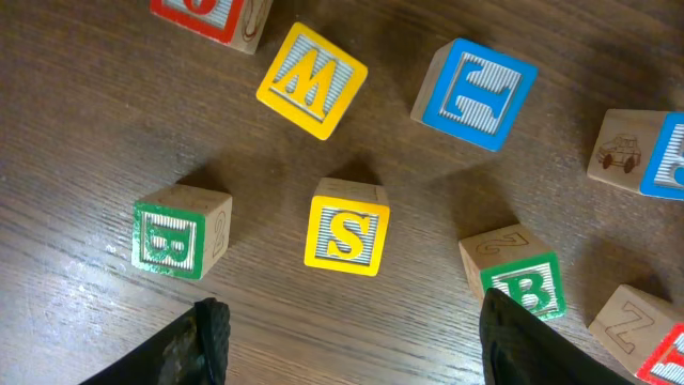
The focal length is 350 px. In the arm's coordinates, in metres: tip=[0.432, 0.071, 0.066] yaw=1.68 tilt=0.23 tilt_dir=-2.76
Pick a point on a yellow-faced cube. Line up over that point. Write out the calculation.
Yellow-faced cube: pixel (350, 203)
Going straight down, the gripper lands at: (347, 253)
Error right in the image ≈ 0.001 m
Error up in the image ≈ 0.020 m
Image right, in the arm's axes = (cos(yaw), sin(yaw)) = (cos(1.68), sin(1.68)) = (-0.109, 0.994)
Image up, in the arm's axes = (-sin(yaw), cos(yaw)) = (-0.994, -0.109)
Move = error right × image right + error up × image up = 0.001 × (-0.109, 0.994) + 0.020 × (-0.994, -0.109) = (-0.020, -0.001) m
Goal = tip + move = (0.432, 0.071) + (-0.020, -0.001) = (0.412, 0.070) m
Distance to move = √((-0.020)² + (-0.001)²) = 0.02002 m
Already lined up (within 0.02 m)? 0.02002 ≥ 0.02, so no
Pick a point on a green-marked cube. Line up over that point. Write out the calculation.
Green-marked cube: pixel (509, 260)
Going straight down, the gripper lands at: (347, 253)
Error right in the image ≈ 0.064 m
Error up in the image ≈ -0.002 m
Image right, in the arm's axes = (cos(yaw), sin(yaw)) = (cos(1.68), sin(1.68)) = (-0.109, 0.994)
Image up, in the arm's axes = (-sin(yaw), cos(yaw)) = (-0.994, -0.109)
Move = error right × image right + error up × image up = 0.064 × (-0.109, 0.994) + (-0.002) × (-0.994, -0.109) = (-0.005, 0.064) m
Goal = tip + move = (0.432, 0.071) + (-0.005, 0.064) = (0.427, 0.135) m
Distance to move = √((-0.005)² + 0.064²) = 0.064 m
Already lined up (within 0.02 m)? 0.064 ≥ 0.02, so no
